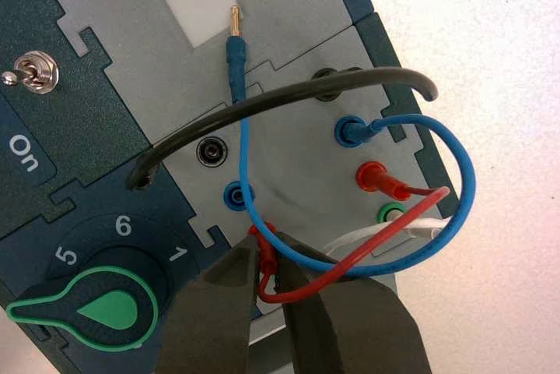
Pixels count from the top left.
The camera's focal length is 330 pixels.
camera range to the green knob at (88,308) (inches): 5.5
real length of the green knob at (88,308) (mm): 55
